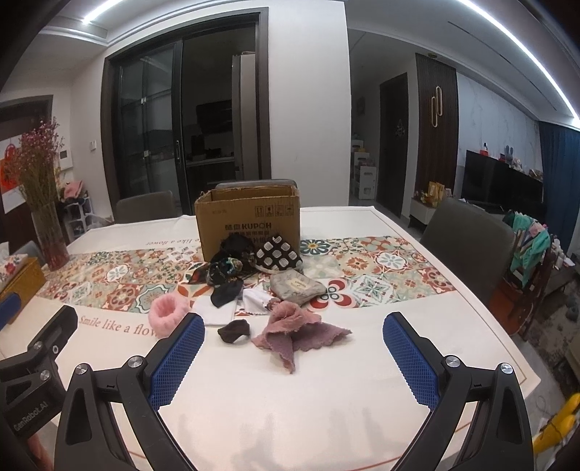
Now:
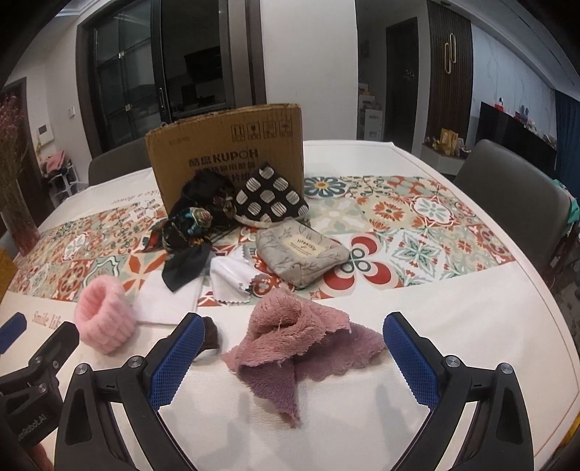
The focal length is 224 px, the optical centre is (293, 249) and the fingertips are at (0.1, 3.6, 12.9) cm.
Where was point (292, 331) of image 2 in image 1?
[292, 317]
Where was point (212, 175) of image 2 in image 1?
[241, 237]
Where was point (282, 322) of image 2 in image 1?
[286, 314]
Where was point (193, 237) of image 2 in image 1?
[230, 276]
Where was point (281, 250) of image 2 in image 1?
[285, 286]
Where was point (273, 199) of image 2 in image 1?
[280, 255]
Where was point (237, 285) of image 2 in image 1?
[260, 303]
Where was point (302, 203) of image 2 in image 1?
[299, 259]
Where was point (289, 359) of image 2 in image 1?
[290, 333]
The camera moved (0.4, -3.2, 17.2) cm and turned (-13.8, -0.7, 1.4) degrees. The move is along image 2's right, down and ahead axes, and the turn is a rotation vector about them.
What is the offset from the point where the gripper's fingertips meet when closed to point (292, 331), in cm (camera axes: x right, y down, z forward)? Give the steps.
Same point in image 1: (292, 317)
Lens distortion: small
Corrected for the turn = (292, 317) rotated by (13.8, 0.7, -1.4) degrees = (296, 261)
Shift in y = 261 - 331 = -70 px
Pixels from centre = 261 - 249 = 12 px
Depth = (focal length * move down - pixels from centre * move ahead) / shift = (224 * (-3.2) - 12 * 17.2) / (-70) = (-716.8 - 206.4) / (-70) = -923.2 / (-70) = 13.2 cm
Right of the camera ~ 0.0 cm
Down from the camera ~ 5.1 cm
Offset = (right, down, depth) - fingertips = (0.0, 5.1, 13.2) - (0.1, 3.6, 12.9) = (-0.1, 1.5, 0.3) cm
Would closing now pinch that exact spot? maybe
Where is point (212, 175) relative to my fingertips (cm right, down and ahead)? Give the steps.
Same point in image 1: (241, 237)
Lens distortion: too large to triangulate
Depth by eye ~ 28.5 cm
Right of the camera ~ -11.3 cm
Down from the camera ~ -10.3 cm
Offset = (right, down, depth) - fingertips = (-11.3, -10.3, 28.5) - (0.1, 3.6, 12.9) = (-11.4, -13.9, 15.6) cm
Would closing now pinch that exact spot? no
